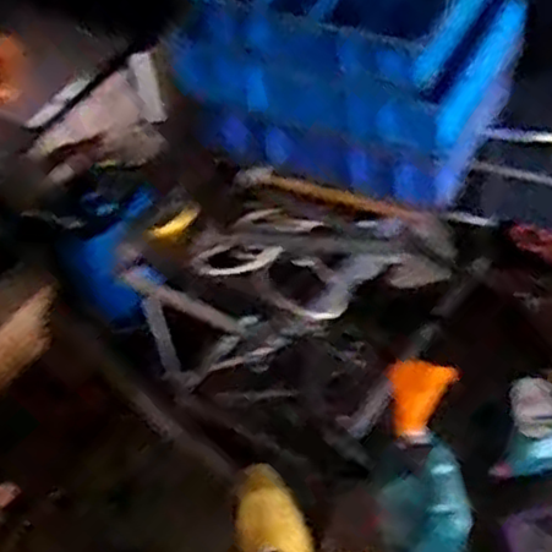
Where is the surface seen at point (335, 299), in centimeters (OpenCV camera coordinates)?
(8.6, 3.3, 120.6)

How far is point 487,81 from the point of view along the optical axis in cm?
123.8

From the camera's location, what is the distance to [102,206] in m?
1.746

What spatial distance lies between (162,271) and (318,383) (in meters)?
0.414

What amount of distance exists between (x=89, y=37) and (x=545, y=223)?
101.5cm

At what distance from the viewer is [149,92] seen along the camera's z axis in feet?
6.485

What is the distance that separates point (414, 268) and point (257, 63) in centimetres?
64.5

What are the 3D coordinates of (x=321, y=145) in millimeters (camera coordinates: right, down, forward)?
(67, -190, 1256)

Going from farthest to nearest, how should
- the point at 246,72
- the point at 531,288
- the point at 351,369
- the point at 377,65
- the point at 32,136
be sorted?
the point at 531,288
the point at 351,369
the point at 32,136
the point at 246,72
the point at 377,65

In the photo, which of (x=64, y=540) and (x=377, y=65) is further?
(x=64, y=540)

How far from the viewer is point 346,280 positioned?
4.022 ft

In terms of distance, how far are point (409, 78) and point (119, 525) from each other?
101.7cm

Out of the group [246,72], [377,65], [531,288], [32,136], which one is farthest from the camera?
[531,288]

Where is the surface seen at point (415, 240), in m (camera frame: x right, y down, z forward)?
(0.291, -0.074, 1.762)

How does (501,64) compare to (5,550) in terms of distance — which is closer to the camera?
(501,64)

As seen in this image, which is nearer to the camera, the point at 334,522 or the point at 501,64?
the point at 501,64

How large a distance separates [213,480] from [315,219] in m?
0.616

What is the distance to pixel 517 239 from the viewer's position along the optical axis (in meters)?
1.842

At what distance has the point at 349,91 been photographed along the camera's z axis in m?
1.186

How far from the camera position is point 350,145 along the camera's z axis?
4.020ft

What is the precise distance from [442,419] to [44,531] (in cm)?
81.2

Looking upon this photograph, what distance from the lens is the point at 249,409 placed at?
5.428ft

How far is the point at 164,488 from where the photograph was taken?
1658 millimetres
